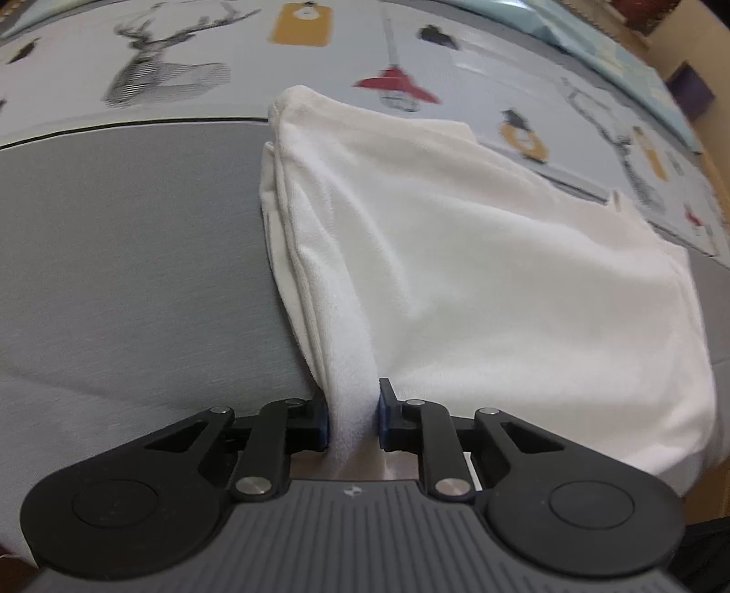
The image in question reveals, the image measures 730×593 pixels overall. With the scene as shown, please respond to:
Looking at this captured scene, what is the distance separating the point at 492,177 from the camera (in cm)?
20.7

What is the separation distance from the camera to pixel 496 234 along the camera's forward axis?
0.195m

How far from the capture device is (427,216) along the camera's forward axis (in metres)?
0.194

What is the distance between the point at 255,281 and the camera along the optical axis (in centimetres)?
19.1

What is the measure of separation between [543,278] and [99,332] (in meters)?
0.276

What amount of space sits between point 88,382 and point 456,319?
215 mm

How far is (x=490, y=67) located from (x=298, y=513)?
0.491m

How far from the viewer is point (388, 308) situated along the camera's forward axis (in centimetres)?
17.1

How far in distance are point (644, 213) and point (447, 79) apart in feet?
1.048

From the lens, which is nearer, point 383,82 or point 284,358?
point 284,358

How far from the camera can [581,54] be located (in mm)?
455

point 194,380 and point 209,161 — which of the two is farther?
point 209,161

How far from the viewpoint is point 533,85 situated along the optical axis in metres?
0.358

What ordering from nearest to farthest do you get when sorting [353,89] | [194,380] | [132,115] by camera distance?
1. [194,380]
2. [132,115]
3. [353,89]

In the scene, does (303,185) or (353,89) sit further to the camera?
(353,89)

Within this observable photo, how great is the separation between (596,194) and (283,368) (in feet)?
1.231

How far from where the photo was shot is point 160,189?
7.61 inches

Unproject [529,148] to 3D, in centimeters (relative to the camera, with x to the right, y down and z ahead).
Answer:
(17.7, -16.8, 30.0)

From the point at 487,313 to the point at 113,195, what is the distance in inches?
10.21

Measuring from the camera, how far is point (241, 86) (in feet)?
0.787

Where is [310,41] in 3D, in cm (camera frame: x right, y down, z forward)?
(-5.5, -28.5, 28.1)

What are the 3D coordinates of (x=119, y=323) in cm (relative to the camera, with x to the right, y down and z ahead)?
(-14.1, 0.9, 16.2)

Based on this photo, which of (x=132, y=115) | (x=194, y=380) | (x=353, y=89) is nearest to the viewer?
(x=194, y=380)
